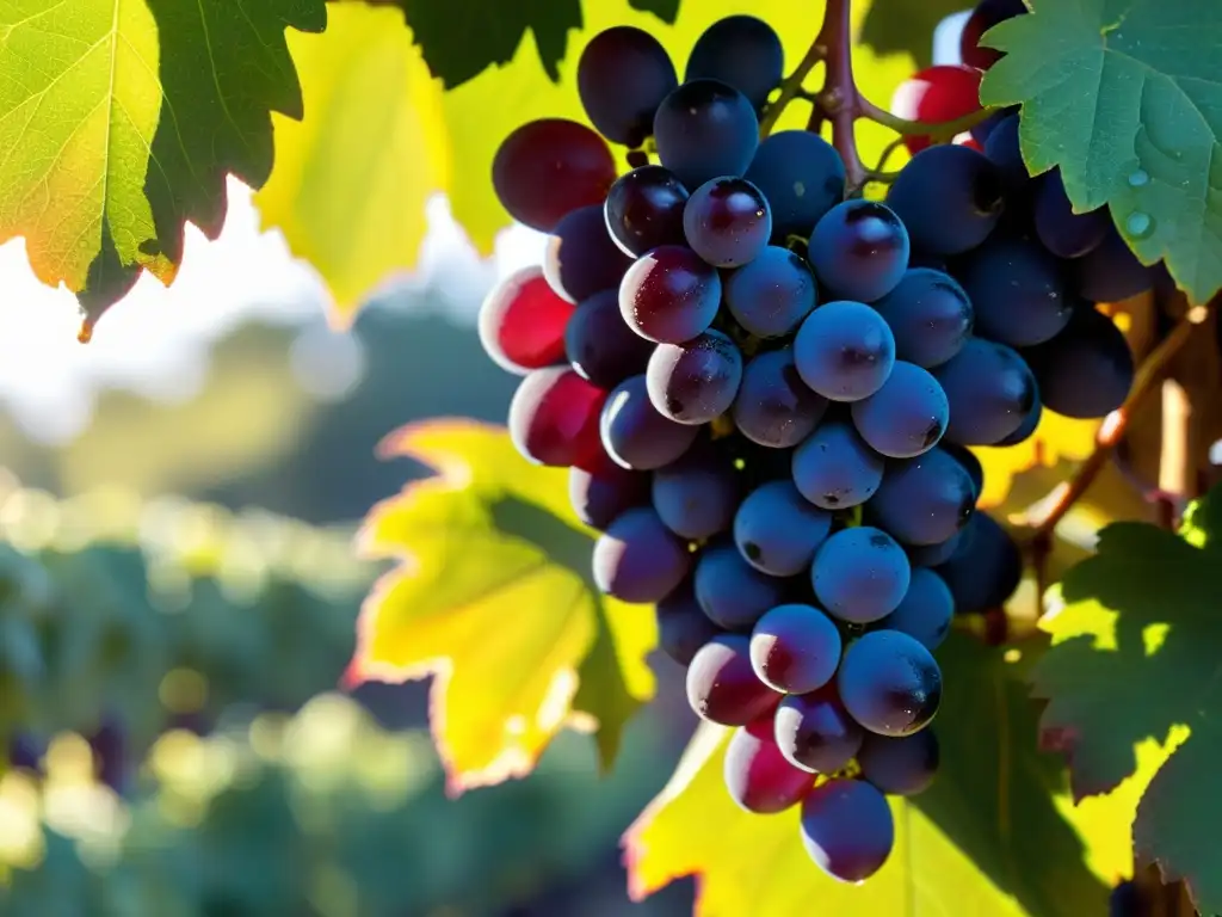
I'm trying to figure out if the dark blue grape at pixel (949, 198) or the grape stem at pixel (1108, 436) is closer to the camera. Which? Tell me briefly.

That's the dark blue grape.

